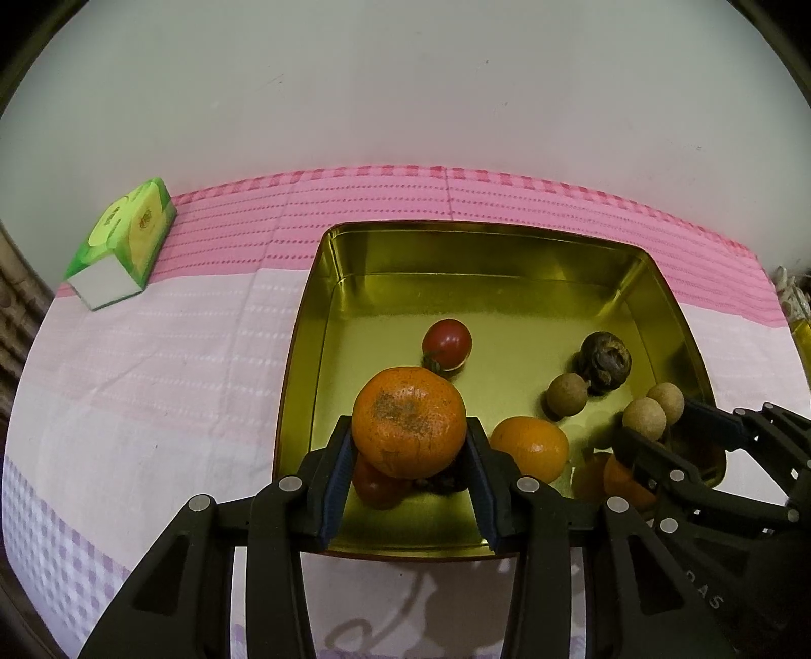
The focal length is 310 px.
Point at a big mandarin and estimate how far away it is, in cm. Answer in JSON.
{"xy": [409, 424], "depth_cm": 9.6}
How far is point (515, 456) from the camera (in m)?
0.13
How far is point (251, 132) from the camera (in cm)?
25.7
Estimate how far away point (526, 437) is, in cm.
12.8
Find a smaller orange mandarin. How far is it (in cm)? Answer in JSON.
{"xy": [532, 449], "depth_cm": 12.5}
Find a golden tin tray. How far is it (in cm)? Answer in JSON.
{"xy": [304, 355], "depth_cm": 15.0}
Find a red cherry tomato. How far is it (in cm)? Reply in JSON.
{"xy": [447, 343], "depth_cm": 16.4}
